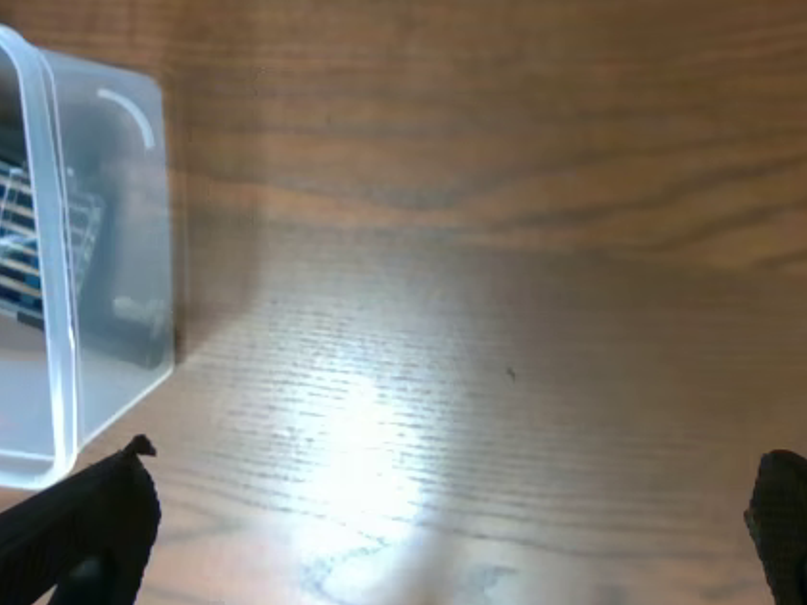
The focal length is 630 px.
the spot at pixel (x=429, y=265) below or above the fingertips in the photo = above
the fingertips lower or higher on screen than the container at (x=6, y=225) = lower
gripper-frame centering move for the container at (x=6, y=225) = 23.3 centimetres to the left; 4.0 centimetres down
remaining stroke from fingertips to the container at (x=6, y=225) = 23.2 centimetres
